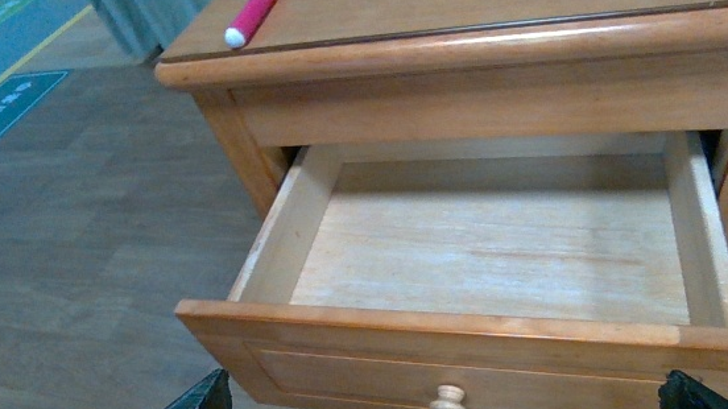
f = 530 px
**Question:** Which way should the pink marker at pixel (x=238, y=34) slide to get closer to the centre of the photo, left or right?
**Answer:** Right

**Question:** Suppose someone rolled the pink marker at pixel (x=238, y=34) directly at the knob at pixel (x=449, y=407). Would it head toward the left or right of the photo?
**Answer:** Right

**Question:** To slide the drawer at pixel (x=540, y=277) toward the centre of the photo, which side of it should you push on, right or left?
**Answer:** Right

